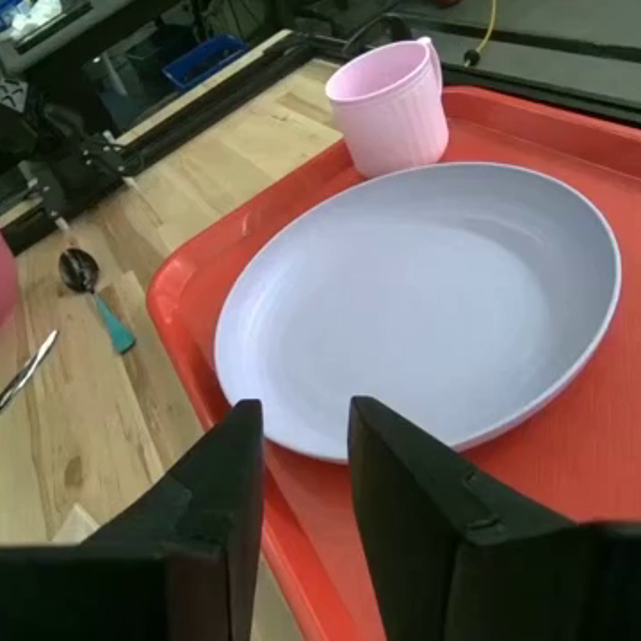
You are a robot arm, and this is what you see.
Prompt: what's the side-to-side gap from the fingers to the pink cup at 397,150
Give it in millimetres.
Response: Right: 107 millimetres

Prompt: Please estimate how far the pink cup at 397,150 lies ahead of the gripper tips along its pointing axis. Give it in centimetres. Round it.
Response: About 39 centimetres

